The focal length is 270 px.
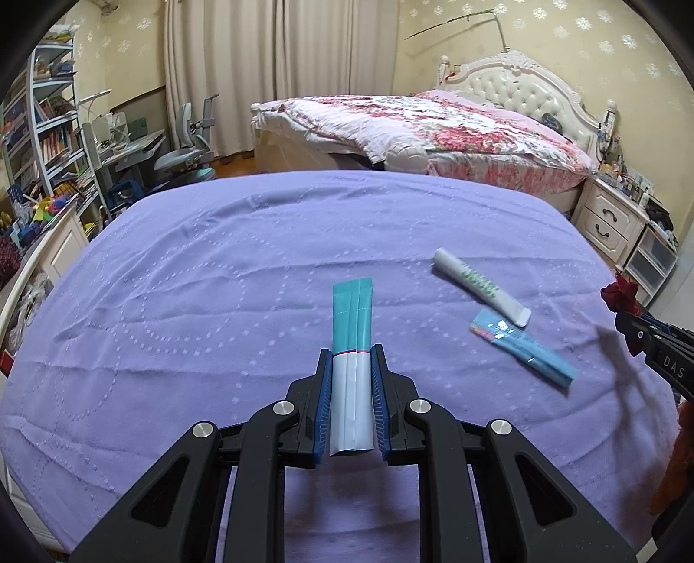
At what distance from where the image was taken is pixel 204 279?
0.664 feet

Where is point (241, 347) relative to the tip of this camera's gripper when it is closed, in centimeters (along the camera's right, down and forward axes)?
(-7.0, 0.2, 2.8)

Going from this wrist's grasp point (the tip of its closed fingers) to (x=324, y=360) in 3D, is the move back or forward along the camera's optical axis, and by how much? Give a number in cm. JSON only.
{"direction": "back", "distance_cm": 2.1}

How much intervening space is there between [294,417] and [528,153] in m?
1.130

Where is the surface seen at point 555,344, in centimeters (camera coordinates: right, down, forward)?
(16.0, 4.2, 15.9)

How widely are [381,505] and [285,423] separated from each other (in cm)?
7.9

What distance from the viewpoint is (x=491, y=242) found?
249mm

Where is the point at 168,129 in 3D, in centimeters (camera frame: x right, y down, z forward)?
(-174.4, -155.1, 174.1)

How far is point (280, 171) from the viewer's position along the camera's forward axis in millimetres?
1504

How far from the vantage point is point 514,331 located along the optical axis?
6.43 inches

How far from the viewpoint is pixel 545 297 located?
0.637 ft

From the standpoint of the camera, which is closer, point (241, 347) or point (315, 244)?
point (241, 347)

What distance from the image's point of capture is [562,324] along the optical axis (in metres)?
0.172

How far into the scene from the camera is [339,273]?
0.693 feet

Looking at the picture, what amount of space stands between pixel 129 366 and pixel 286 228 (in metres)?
0.193

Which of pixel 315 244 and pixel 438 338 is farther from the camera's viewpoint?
pixel 315 244

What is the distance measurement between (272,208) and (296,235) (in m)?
0.069

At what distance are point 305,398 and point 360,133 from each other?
2.161 feet

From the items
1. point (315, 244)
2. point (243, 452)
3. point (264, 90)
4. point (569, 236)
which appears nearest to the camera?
point (243, 452)

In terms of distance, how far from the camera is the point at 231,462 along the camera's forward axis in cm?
5.8

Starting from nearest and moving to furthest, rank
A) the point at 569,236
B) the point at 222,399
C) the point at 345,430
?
the point at 345,430 < the point at 222,399 < the point at 569,236

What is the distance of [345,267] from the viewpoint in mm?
216

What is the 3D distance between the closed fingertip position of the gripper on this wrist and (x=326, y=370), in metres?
0.029

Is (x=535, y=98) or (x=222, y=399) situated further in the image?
(x=535, y=98)

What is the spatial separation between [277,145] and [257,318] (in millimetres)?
1555

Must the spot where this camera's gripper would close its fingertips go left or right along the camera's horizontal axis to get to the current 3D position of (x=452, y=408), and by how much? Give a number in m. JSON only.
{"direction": "right", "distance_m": 0.058}

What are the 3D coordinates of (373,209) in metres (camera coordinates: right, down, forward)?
(0.026, -0.091, 0.286)
